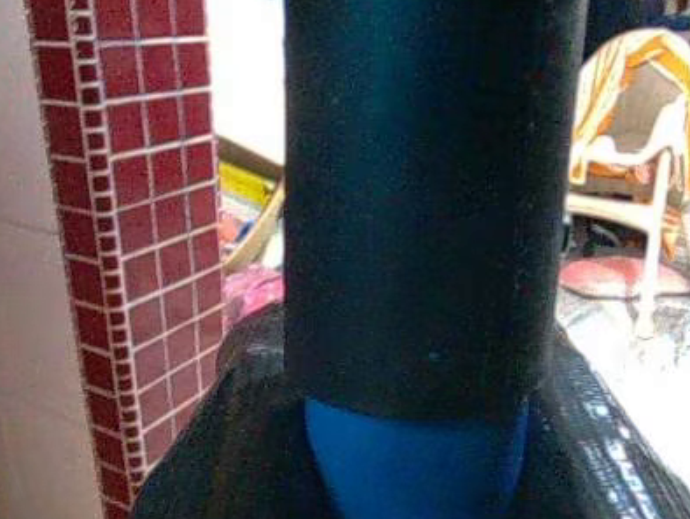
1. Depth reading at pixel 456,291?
2 inches
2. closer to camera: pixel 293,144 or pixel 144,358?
Pixel 293,144
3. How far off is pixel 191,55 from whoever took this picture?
30 inches
